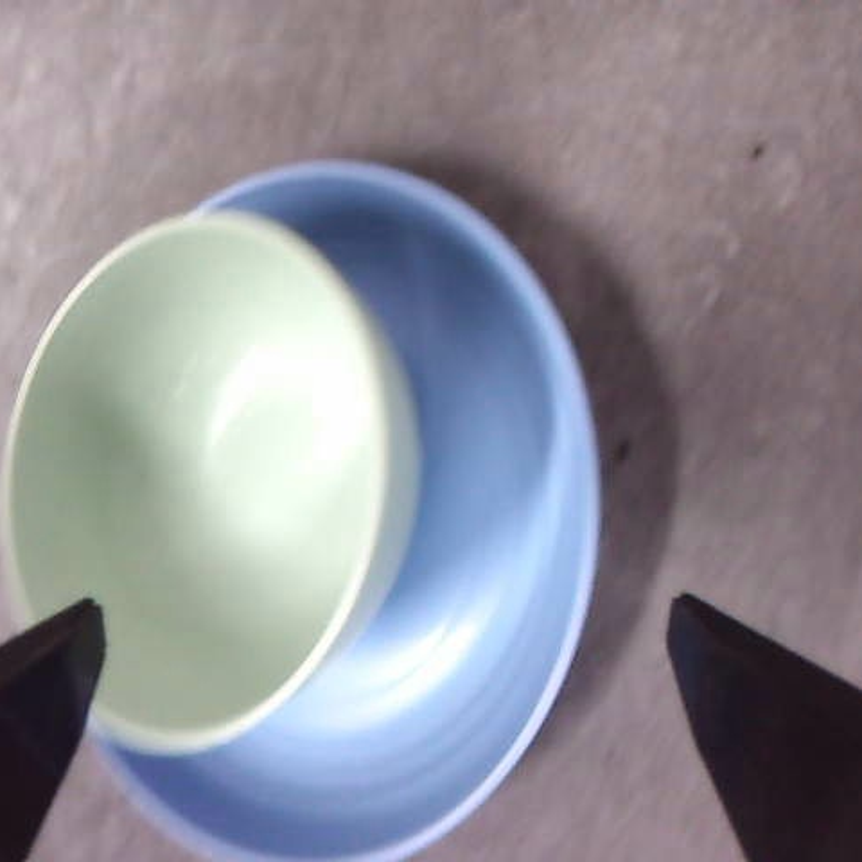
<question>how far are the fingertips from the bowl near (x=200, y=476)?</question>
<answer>The gap is 17.2 cm.</answer>
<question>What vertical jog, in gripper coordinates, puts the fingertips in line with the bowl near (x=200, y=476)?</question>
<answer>It's 4.6 cm down in the gripper's frame.</answer>
